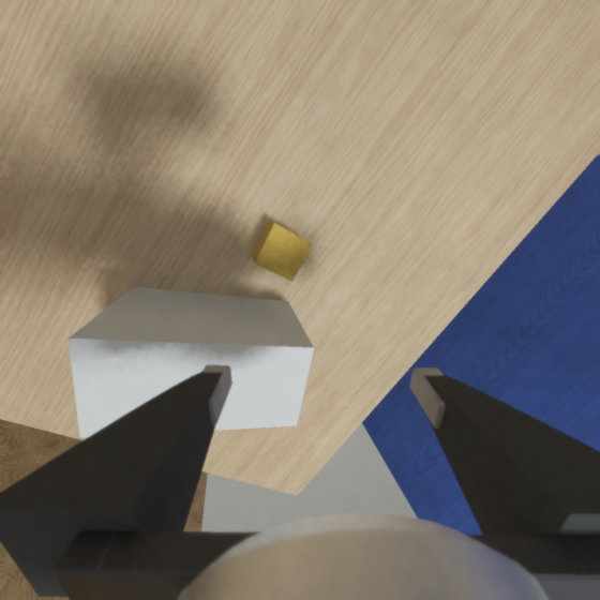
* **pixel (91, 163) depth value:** 15.5 cm
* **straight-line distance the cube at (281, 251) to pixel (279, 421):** 11.3 cm
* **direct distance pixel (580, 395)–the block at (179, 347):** 56.6 cm
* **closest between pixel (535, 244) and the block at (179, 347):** The block at (179, 347)
